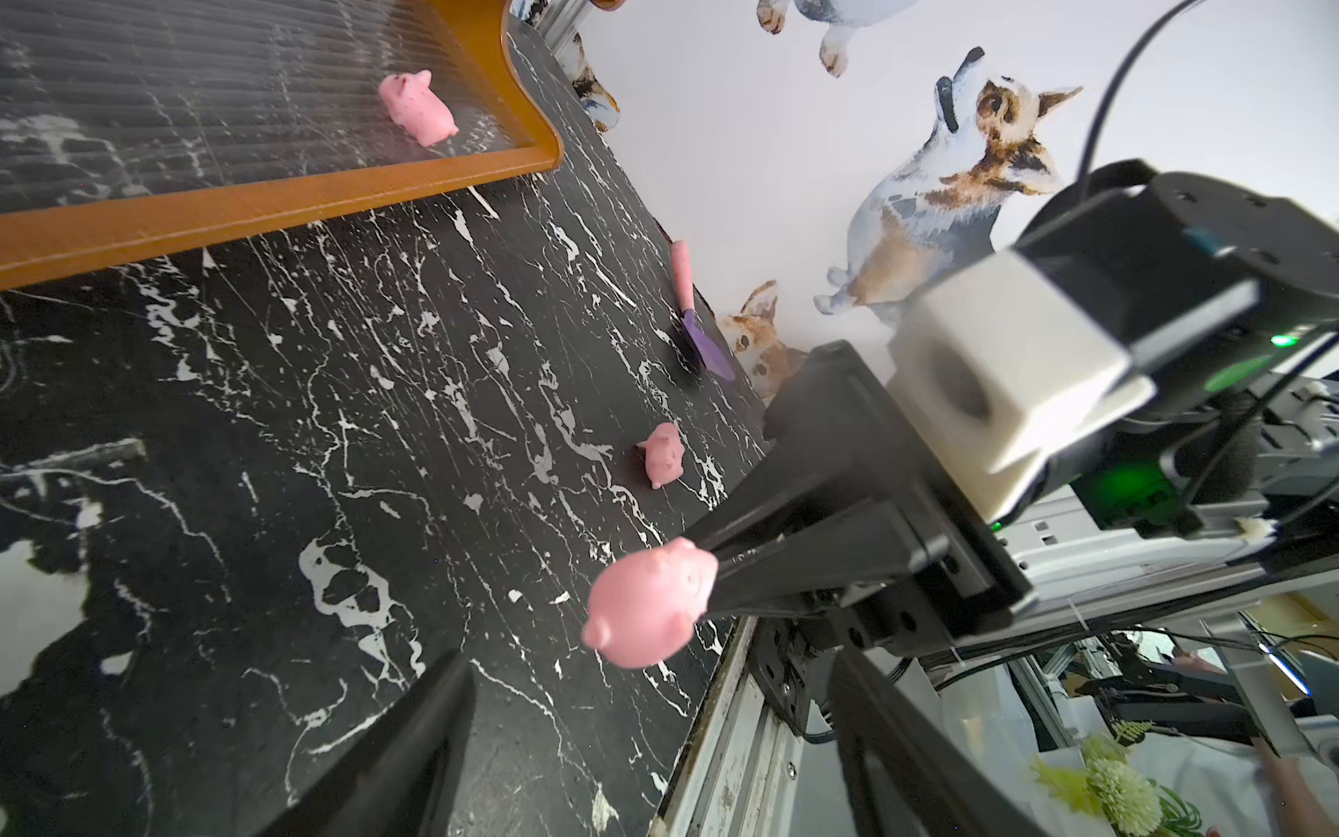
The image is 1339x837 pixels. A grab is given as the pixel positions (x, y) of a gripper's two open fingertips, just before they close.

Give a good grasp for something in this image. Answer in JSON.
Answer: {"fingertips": [[342, 99], [462, 156]]}

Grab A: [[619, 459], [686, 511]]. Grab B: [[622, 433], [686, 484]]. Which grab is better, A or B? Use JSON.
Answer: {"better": "B", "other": "slips"}

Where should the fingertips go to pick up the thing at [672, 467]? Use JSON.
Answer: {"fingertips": [[639, 421], [671, 499]]}

